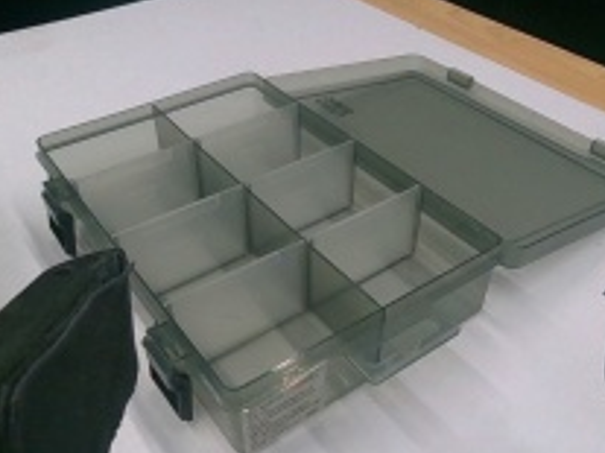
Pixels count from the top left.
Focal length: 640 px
1. Depth of pixel (553, 97) from the viewer?
431 millimeters
2. Depth of pixel (363, 302) from the viewer?
234 millimeters
3. Depth of pixel (287, 4) from the viewer?
576 millimeters
4. Depth of pixel (463, 156) from the viewer?
375 millimeters
5. Depth of pixel (282, 296) from the viewer?
265 millimeters
6. Depth of pixel (249, 302) from the viewer?
255 millimeters
